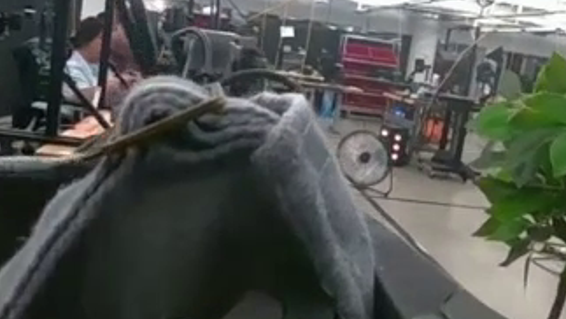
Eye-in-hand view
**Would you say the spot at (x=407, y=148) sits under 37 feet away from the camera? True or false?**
True.

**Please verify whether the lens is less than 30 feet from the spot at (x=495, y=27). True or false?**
True.

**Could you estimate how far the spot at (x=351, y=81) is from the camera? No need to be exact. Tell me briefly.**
It's 16 feet away.

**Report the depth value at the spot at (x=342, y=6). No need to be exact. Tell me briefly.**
Looks like 16 feet.

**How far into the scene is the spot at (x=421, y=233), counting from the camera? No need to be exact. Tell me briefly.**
It's 13 feet away.

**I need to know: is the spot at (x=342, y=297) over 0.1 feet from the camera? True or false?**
True.

